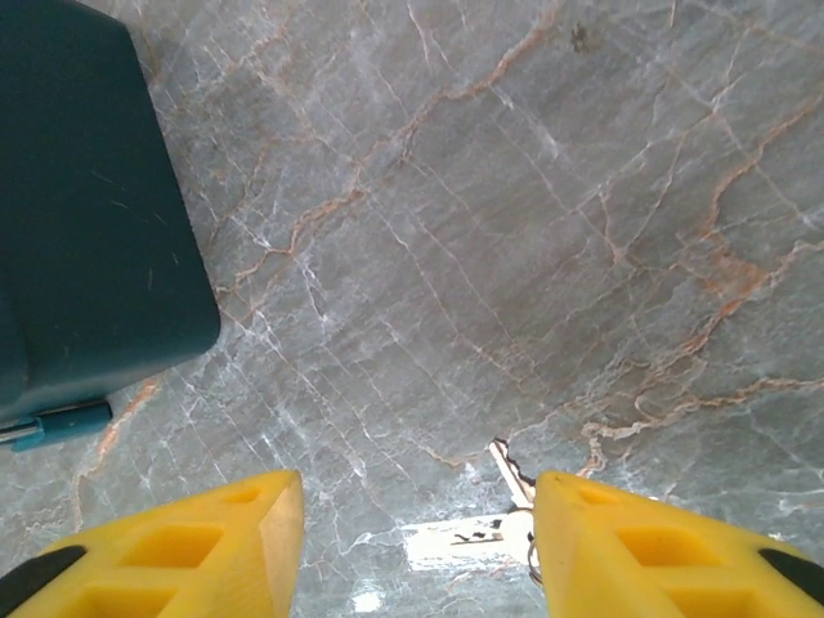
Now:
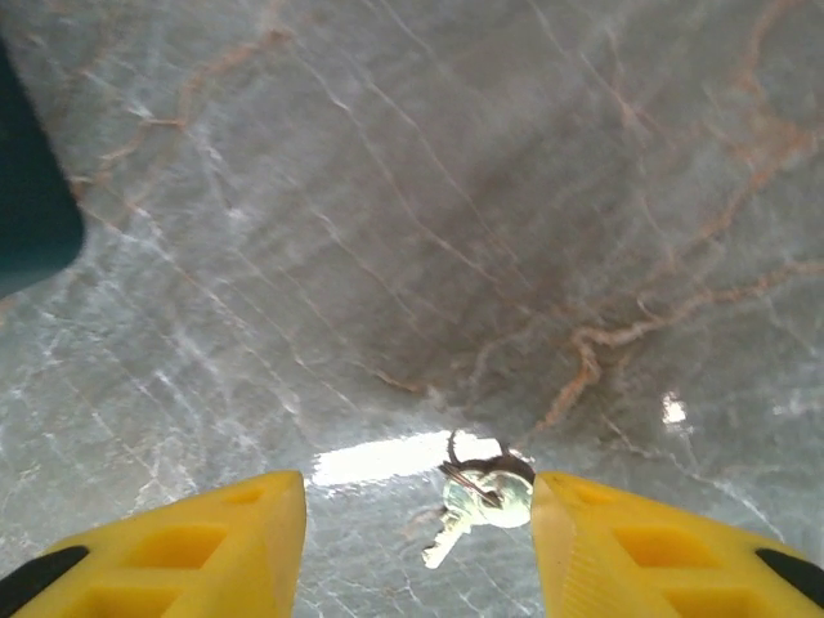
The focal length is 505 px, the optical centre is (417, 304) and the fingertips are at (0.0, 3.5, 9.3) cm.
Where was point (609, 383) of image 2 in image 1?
[614, 472]
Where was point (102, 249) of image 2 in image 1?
[231, 339]
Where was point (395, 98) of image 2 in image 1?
[441, 238]
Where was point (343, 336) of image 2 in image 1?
[400, 417]
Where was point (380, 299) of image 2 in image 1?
[428, 389]
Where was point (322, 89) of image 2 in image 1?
[388, 231]
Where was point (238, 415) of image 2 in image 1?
[319, 474]
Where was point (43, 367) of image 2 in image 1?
[183, 425]
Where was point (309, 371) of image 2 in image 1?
[374, 443]
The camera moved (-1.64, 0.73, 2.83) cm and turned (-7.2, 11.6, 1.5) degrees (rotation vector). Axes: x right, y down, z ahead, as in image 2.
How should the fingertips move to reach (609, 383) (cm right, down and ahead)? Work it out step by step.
Match in image 1: (614, 472)
Lens distortion: small
Without the rotation = (614, 472) rotated by (7.2, -11.6, -1.5) degrees = (502, 393)
Parallax in x = 502 - 609 = -107 px
Pixels from centre = 502 - 417 = 85 px
Depth = (focal length * move right - pixels from centre * move ahead) / parallax = (505 * (-1.64) - 85 * 2.83) / (-107) = (-828.2 - 240.55) / (-107) = -1068.75 / (-107) = 10.0 cm
Right of the camera = (x - centre x) * depth / focal length = (609 - 417) * 10.0 / 505 = 3.8 cm
Down from the camera = (y - centre y) * depth / focal length = (383 - 304) * 10.0 / 505 = 1.6 cm
From the fingertips = (right, down, depth) - fingertips = (3.8, 1.6, 10.0) - (0.0, 3.5, 9.3) = (3.8, -1.9, 0.7) cm
Would the fingertips close on that exact spot? maybe
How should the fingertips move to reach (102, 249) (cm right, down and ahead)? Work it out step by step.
Match in image 1: (231, 339)
Lens distortion: small
Without the rotation = (231, 339) rotated by (7.2, -11.6, -1.5) degrees = (104, 282)
Parallax in y = 282 - 249 = 33 px
Pixels from centre = 282 - 304 = -22 px
Depth = (focal length * move down - pixels from centre * move ahead) / parallax = (505 * 0.73 - (-22) * 2.83) / 33 = (368.65 - (-62.26)) / 33 = 430.91 / 33 = 13.1 cm
Right of the camera = (x - centre x) * depth / focal length = (102 - 417) * 13.1 / 505 = -8.2 cm
Down from the camera = (y - centre y) * depth / focal length = (249 - 304) * 13.1 / 505 = -1.4 cm
From the fingertips = (right, down, depth) - fingertips = (-8.2, -1.4, 13.1) - (0.0, 3.5, 9.3) = (-8.2, -4.9, 3.8) cm
Would the fingertips close on that exact spot? no
